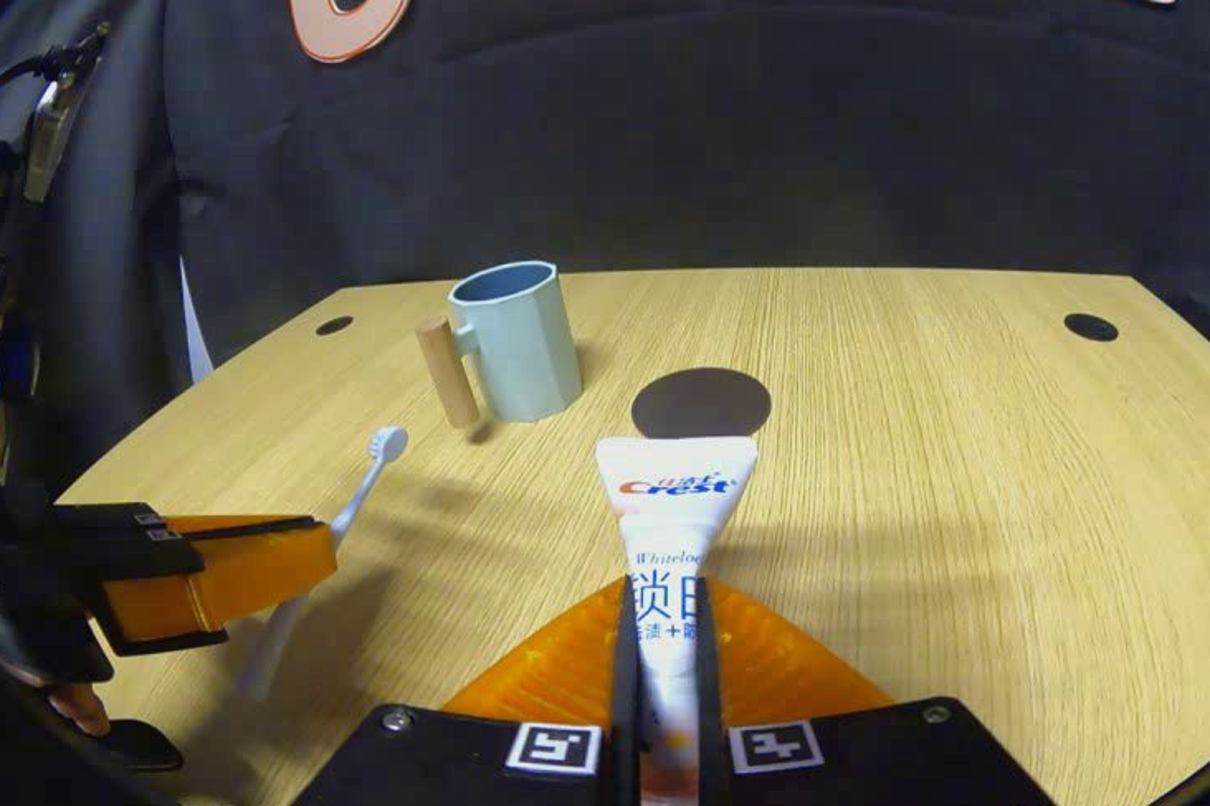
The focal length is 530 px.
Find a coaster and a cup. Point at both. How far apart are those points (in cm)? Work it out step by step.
Coaster: at (700, 402), depth ≈ 34.1 cm
Cup: at (516, 341), depth ≈ 31.4 cm
Offset across the image ≈ 12.2 cm
Depth offset = 34.1 - 31.4 = 2.7 cm
Total distance = sqrt(offset across the image^2 + depth offset^2) = sqrt(12.2^2 + 2.7^2) = 12.5 cm
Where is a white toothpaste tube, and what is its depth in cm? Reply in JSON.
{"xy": [673, 517], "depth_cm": 14.8}
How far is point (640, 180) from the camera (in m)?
0.515
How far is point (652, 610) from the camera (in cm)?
11.8
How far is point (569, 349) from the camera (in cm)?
34.8
